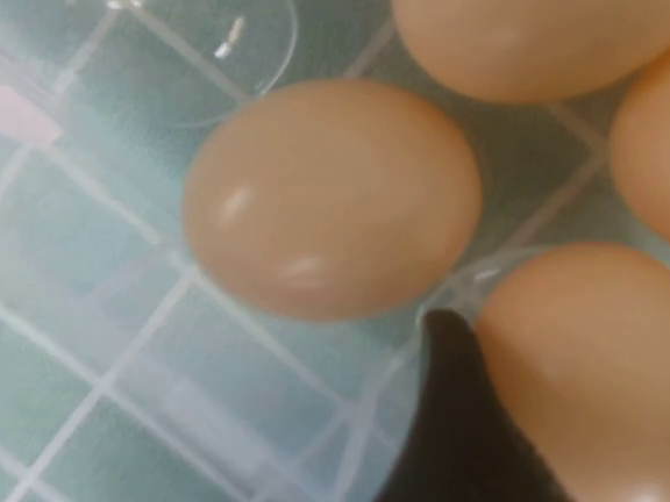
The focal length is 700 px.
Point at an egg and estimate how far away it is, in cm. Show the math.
Location: (332, 199)
Endpoints: (184, 216), (480, 184)
Size in pixels = √((480 − 184)² + (216 − 184)²) = 298 px
Physical size ≈ 5.0 cm
Distance from the camera = focal length × physical size ÷ size in pixels = 700 × 5.0 ÷ 298 = 11.7 cm
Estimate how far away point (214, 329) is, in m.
0.168
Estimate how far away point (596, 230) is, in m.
0.143
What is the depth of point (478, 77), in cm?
10.6
